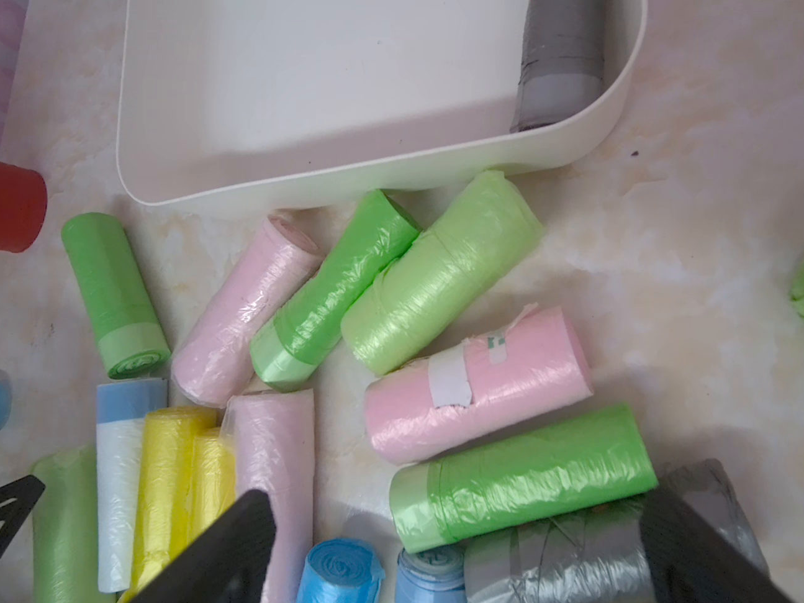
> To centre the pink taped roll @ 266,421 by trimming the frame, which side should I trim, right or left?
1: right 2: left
1
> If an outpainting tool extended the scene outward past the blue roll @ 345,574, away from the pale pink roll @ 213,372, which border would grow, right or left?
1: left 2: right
2
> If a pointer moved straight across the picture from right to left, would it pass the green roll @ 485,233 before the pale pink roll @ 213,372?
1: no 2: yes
2
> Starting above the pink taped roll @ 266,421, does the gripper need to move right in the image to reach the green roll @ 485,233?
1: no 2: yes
2
